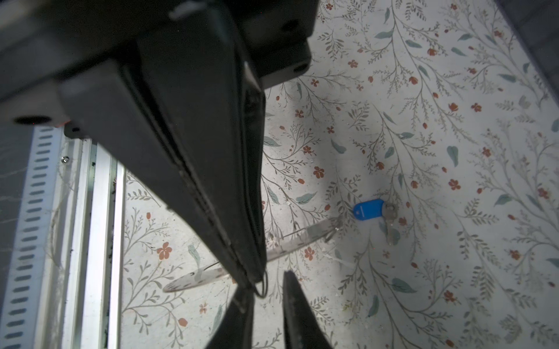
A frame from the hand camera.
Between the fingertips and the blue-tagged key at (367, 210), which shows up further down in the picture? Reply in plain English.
In the picture, the fingertips appear further down.
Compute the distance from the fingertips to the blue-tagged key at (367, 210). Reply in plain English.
It measures 22.2 cm.
